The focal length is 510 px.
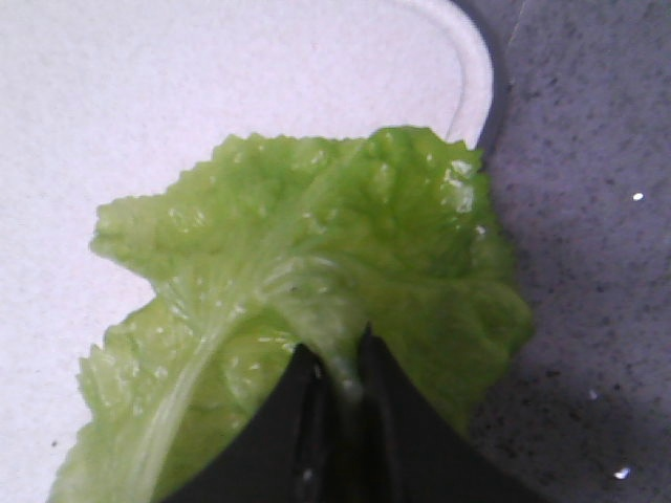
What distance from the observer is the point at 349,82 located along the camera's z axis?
18.0 centimetres

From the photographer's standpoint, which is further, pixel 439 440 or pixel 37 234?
pixel 37 234

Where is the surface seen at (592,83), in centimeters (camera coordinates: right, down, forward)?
(9.6, -5.8, 19.2)

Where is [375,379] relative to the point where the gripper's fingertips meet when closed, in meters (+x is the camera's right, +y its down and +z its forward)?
(0.005, -0.007, -0.024)

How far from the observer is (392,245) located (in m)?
0.134

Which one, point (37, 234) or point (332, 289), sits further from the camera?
point (37, 234)

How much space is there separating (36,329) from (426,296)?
0.117m

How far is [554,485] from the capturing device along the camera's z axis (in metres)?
0.158

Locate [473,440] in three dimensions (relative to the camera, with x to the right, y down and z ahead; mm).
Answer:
(43, 62, 160)

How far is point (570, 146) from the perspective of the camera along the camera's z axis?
0.611 ft

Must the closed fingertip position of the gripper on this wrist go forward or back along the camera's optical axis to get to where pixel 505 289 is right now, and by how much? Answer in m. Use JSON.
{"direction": "forward", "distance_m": 0.020}

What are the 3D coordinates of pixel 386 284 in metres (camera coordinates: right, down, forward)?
(0.013, 0.011, 0.123)

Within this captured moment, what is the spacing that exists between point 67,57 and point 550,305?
0.602ft

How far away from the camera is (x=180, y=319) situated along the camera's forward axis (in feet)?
0.423

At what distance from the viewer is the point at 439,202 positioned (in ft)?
0.480

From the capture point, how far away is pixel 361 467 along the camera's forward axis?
2.98 inches

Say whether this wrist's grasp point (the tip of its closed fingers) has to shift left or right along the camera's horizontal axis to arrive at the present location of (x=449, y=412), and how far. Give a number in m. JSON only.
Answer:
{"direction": "right", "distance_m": 0.024}

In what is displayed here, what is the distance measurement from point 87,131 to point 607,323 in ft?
0.601

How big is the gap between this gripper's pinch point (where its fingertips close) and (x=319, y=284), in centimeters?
2.3

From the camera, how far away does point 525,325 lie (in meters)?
0.136

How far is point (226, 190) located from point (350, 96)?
0.062 m

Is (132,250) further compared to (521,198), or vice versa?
(521,198)

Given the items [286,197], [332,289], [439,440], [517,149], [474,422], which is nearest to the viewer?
[439,440]

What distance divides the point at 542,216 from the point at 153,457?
0.463 feet

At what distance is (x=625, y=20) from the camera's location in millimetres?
199

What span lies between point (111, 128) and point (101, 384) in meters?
0.085

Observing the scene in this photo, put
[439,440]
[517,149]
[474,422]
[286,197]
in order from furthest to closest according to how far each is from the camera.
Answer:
1. [517,149]
2. [474,422]
3. [286,197]
4. [439,440]
